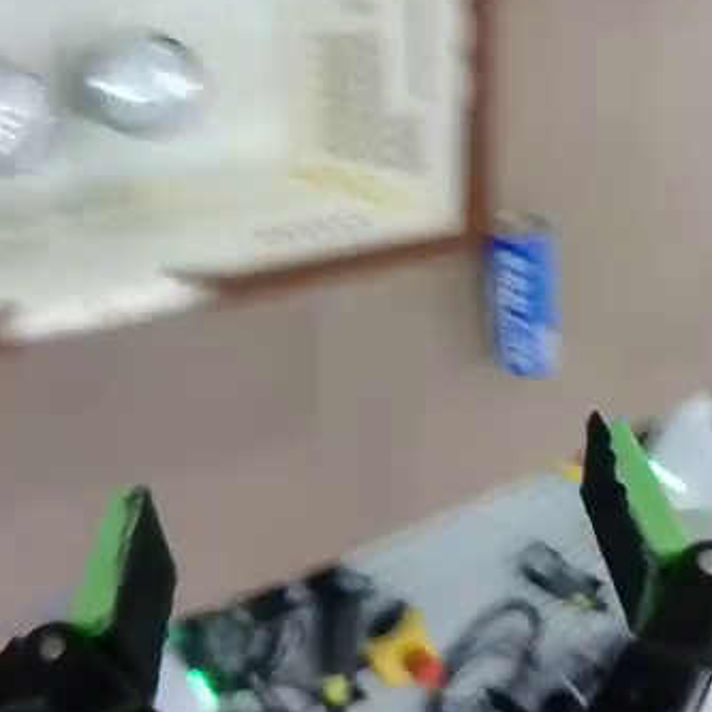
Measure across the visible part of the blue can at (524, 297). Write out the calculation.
Physical size ≈ 5.8 cm
Edge pixels: (488, 297), (556, 297)
Size in the image = 556 - 488 = 68 px
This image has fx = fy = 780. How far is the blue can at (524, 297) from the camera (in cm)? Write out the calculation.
Depth = focal length * physical size / size in the image = 780 * 5.8 / 68 = 66.5 cm
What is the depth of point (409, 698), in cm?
95.8
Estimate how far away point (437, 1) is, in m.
0.36
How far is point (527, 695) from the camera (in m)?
1.09
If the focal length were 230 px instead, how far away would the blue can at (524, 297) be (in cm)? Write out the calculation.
Depth = focal length * physical size / size in the image = 230 * 5.8 / 68 = 19.6 cm
